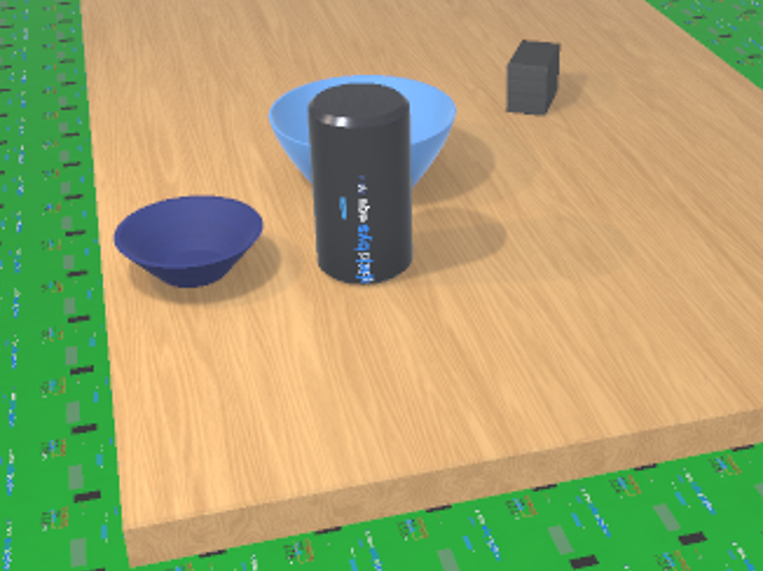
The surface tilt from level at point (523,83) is 90 deg.
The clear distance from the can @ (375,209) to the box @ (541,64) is 24.4cm.
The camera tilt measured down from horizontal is 32 deg.
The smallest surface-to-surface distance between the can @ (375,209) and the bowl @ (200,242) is 3.5cm.
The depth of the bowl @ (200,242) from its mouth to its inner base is 2.9cm.
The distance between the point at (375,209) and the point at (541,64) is 31.2cm.
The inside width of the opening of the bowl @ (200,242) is 9.2cm.
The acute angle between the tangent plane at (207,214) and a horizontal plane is 50 deg.
